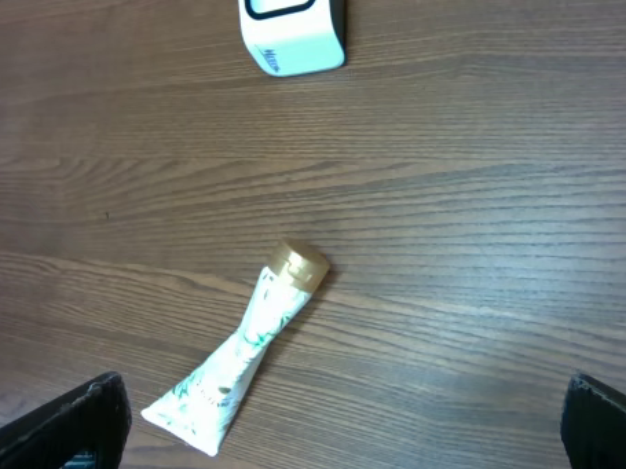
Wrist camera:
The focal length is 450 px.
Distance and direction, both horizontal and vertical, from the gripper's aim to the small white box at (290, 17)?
left 0.050 m; up 0.083 m

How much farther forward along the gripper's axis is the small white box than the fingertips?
0.366 m

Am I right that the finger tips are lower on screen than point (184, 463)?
no

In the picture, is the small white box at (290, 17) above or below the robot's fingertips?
above

